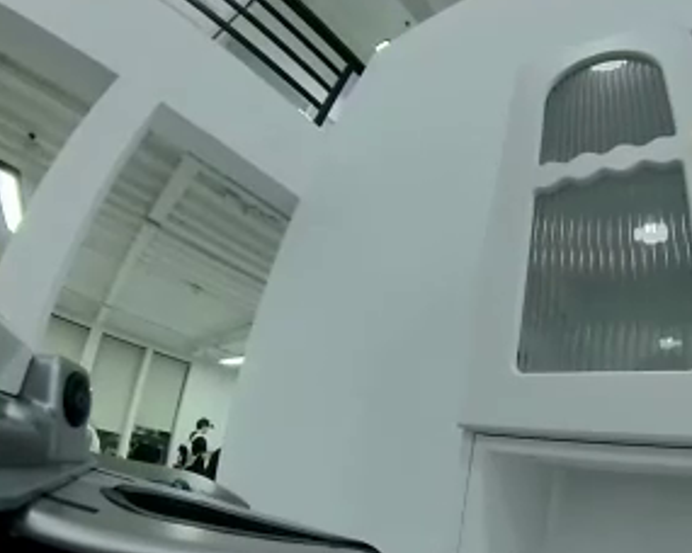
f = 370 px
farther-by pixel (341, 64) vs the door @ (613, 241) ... 2.3 m
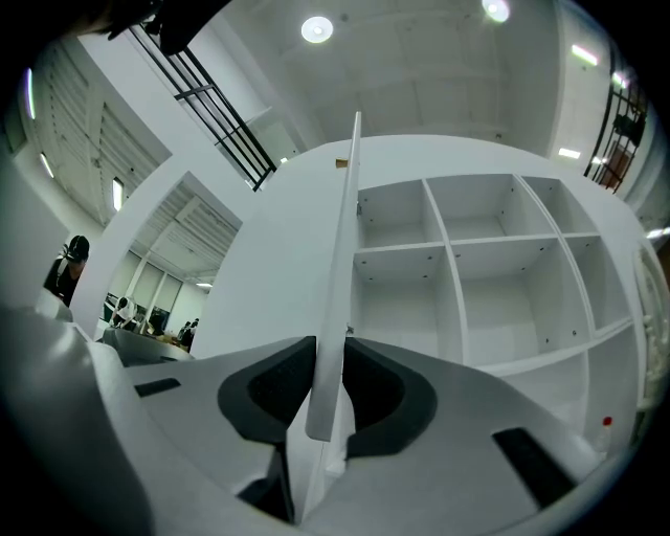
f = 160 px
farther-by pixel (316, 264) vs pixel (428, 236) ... 0.3 m
